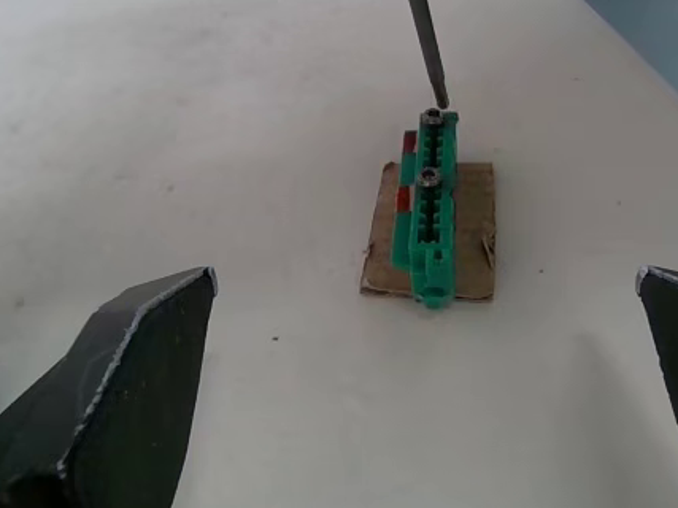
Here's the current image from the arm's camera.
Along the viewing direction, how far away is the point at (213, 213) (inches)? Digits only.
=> 6.2
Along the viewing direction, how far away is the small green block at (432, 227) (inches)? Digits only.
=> 4.9
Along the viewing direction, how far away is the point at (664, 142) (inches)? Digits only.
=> 5.8
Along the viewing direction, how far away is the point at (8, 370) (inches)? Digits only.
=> 5.3
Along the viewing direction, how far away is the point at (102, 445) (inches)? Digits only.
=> 2.5
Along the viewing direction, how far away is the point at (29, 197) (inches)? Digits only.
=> 6.8
